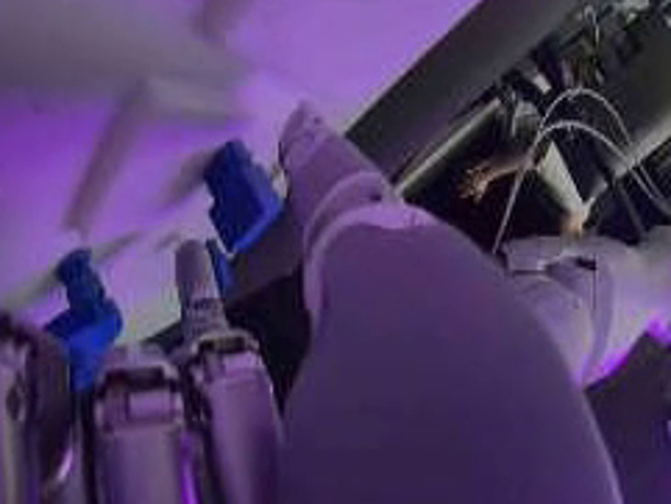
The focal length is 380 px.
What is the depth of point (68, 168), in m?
0.087
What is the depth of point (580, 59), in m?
0.981
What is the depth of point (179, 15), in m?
0.073
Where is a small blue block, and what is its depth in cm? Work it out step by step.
Position in the image: (246, 199)
Edges: (217, 154), (258, 236)
Apparent size = sqrt((258 - 217)**2 + (236 - 154)**2) = 92 px
Actual size ~ 3.0 cm
Distance = focal length * actual size / apparent size = 380 * 3.0 / 92 = 12.4 cm
